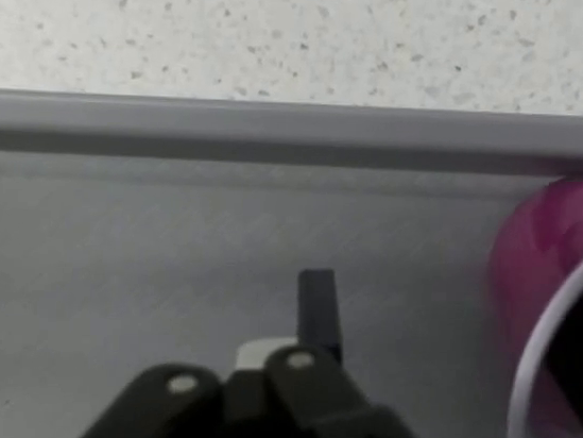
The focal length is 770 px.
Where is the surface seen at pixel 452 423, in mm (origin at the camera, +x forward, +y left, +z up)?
(265, -56, -70)

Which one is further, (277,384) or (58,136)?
(58,136)

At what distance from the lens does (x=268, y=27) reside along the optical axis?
0.24 metres

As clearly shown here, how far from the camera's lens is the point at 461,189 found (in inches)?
9.68

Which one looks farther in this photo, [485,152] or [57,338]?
[57,338]

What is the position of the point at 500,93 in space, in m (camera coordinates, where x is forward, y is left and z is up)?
(0.240, -0.065, 0.039)

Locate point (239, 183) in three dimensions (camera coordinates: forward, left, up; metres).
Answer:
(0.249, 0.017, 0.011)

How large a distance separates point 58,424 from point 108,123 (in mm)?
111

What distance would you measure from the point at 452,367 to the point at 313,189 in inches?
3.03

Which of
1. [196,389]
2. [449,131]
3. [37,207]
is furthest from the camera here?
[37,207]

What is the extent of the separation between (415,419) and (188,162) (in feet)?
0.38

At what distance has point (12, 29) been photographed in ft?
0.79

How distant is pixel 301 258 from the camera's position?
25.4 cm

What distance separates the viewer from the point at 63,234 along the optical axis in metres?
0.26

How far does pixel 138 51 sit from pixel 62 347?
0.10 meters

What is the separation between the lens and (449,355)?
259 millimetres

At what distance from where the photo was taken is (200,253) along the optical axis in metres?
0.26

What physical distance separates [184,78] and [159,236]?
2.04 inches

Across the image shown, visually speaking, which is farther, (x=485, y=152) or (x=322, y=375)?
(x=485, y=152)

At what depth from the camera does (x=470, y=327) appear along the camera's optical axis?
257mm

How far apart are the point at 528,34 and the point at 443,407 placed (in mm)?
125

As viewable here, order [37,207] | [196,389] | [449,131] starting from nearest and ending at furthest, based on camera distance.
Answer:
[196,389] < [449,131] < [37,207]

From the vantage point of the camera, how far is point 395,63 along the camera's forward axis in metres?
0.24
